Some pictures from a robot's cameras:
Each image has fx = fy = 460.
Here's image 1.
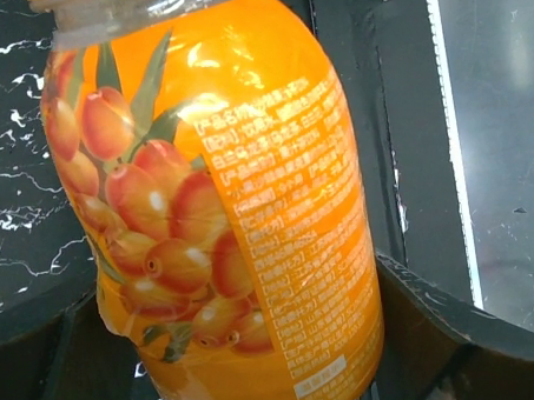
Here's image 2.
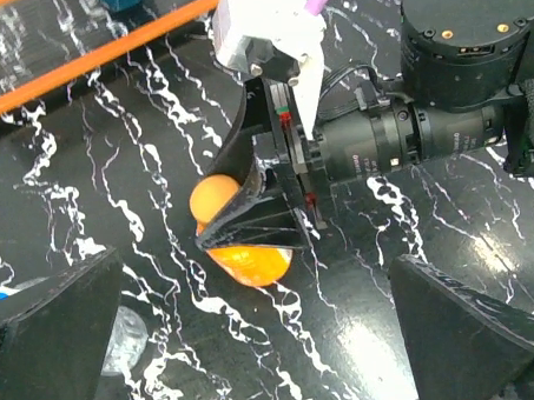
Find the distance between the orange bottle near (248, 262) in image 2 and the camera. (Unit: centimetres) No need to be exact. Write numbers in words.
Thirty-eight centimetres.
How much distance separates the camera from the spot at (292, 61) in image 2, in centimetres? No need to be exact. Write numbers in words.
Twenty-one centimetres.
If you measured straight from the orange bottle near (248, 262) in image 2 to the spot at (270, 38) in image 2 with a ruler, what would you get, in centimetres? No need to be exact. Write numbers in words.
Twenty-two centimetres.
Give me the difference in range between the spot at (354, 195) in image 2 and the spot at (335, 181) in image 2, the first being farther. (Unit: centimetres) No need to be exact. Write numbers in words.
Twenty-one centimetres.
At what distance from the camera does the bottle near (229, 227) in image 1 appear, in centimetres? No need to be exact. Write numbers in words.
Eight centimetres.
